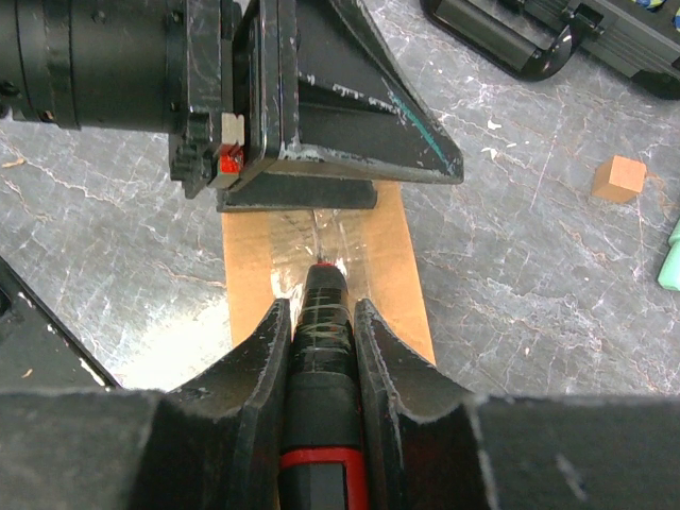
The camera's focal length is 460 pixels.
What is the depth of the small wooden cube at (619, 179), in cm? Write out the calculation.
True size: about 3.3 cm
Edges: (613, 201), (625, 158)
Apparent size = sqrt((625 - 613)^2 + (201 - 158)^2) = 45 px
Distance from the camera = focal length * true size / apparent size = 460 * 3.3 / 45 = 33.7 cm
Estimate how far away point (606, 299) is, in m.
0.350
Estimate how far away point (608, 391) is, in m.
0.336
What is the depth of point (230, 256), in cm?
23.7
